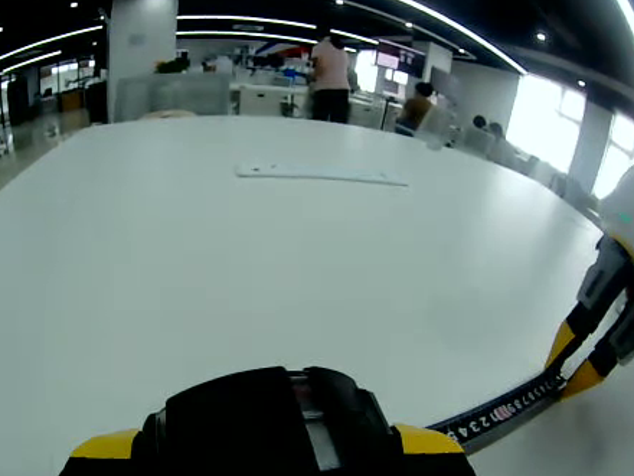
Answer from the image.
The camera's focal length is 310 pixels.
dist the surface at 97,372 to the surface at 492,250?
18.2 in
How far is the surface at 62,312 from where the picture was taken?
6.4 in
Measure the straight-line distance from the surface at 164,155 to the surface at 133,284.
14.5 in
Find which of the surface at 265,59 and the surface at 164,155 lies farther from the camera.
the surface at 265,59
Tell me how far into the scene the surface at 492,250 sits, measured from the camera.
15.2 in
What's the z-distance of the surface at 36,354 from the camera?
5.0 in
